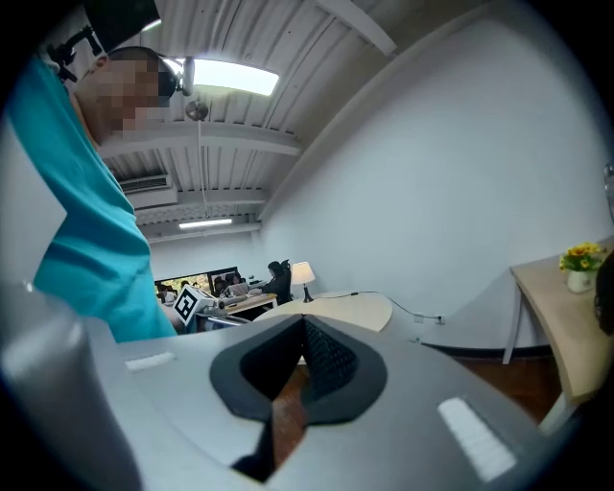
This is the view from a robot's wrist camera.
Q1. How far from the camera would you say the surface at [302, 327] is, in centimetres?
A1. 9.6 centimetres.

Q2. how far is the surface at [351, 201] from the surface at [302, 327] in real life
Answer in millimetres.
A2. 1872 millimetres.

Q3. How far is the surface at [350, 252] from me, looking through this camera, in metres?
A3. 1.892 metres.

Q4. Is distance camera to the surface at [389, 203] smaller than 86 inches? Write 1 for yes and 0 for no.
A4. 1

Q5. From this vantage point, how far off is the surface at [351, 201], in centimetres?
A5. 179.2 centimetres.

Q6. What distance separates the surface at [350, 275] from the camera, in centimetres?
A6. 191.1 centimetres.

